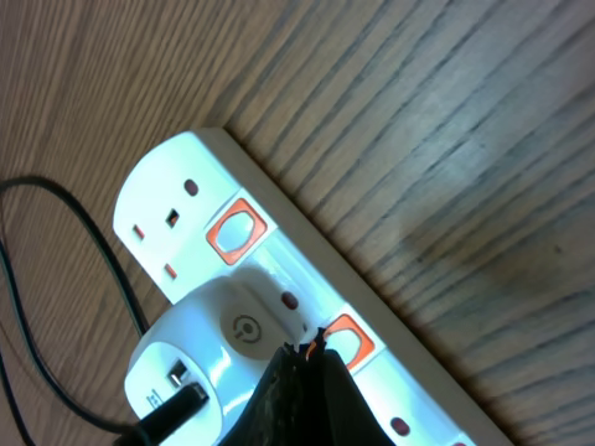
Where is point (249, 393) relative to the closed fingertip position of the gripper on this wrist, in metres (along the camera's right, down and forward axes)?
(-0.018, 0.014, 0.019)

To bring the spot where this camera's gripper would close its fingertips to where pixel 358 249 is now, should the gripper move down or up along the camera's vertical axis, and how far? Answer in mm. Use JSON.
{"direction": "up", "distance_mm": 25}

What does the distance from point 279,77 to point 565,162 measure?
0.314 feet

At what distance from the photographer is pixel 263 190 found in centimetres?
15.0

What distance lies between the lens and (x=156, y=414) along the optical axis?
0.112 metres

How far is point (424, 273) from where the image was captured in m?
0.136

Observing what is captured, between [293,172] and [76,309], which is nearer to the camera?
[293,172]

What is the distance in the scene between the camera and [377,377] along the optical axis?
13.1 centimetres

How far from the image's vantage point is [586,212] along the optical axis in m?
0.106

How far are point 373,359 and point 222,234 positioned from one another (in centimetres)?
6.8

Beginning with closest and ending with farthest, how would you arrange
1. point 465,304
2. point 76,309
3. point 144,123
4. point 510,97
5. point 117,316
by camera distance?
point 510,97, point 465,304, point 144,123, point 117,316, point 76,309

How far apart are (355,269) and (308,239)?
0.071 ft

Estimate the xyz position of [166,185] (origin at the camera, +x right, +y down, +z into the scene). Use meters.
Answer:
(-0.049, -0.014, 0.153)

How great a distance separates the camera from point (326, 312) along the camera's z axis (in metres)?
0.137

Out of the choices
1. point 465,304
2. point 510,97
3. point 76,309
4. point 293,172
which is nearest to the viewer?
point 510,97

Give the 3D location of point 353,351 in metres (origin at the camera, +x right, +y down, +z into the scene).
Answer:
(0.019, 0.043, 0.134)

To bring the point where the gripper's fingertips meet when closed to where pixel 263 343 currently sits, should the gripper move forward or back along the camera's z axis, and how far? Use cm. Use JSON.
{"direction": "forward", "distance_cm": 2.7}

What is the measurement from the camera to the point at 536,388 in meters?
0.127

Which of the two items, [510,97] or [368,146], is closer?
[510,97]

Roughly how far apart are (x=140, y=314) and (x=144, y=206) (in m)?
0.095

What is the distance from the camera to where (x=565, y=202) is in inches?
4.26

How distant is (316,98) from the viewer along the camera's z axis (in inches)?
5.48

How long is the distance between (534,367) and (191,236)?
0.126m

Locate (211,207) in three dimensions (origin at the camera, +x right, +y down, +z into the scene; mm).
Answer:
(-31, -6, 146)

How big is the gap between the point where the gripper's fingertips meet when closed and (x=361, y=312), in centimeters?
4.5

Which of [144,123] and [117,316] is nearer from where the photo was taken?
[144,123]

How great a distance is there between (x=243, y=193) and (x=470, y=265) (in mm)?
80
